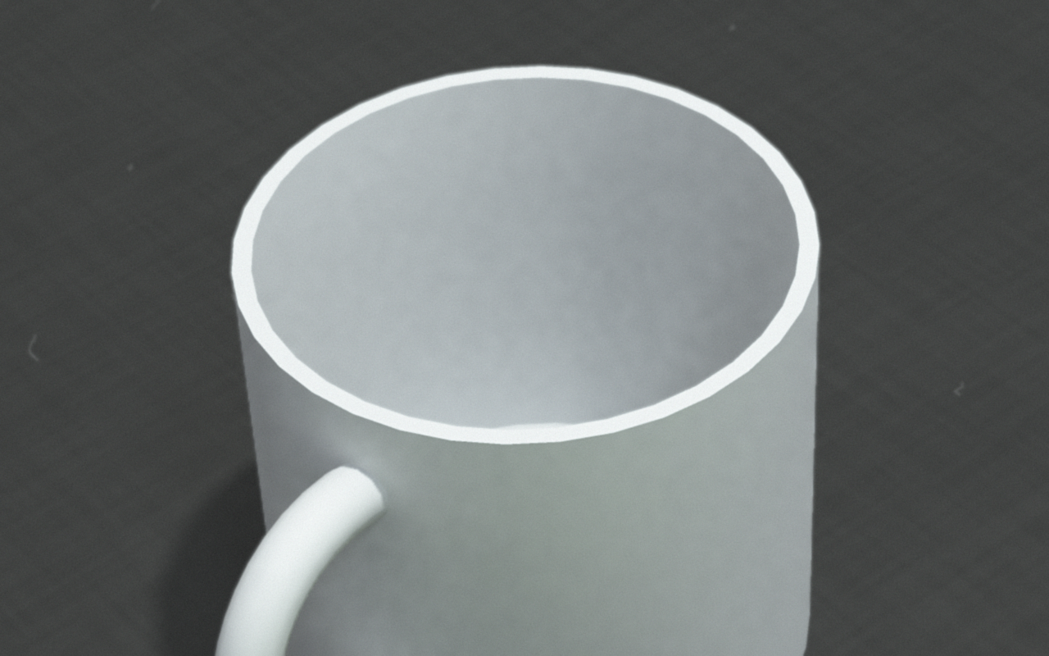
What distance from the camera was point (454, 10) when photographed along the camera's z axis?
0.68 metres

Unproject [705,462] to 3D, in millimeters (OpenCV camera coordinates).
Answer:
(27, 20, 475)

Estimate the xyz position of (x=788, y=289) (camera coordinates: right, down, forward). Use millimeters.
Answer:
(42, -6, 512)

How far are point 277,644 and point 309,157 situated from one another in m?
0.09

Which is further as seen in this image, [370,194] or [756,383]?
[370,194]

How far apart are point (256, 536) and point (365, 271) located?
0.186ft

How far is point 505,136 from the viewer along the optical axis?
1.755ft

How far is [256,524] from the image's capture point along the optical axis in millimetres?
568

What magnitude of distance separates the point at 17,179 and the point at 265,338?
0.589 ft

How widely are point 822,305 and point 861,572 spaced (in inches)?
2.79

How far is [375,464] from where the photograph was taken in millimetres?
472

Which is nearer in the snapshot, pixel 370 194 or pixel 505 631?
pixel 505 631

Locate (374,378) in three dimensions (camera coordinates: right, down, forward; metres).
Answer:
(-0.026, 0.009, 0.556)

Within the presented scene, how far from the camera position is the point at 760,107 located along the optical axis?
0.65 metres

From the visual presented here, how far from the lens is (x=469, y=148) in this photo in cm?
53.5

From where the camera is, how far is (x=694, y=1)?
68.2cm

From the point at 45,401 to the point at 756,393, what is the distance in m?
0.17

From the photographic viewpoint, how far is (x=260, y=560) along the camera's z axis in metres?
0.46

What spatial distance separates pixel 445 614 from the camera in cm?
48.8

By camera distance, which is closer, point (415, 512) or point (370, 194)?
point (415, 512)
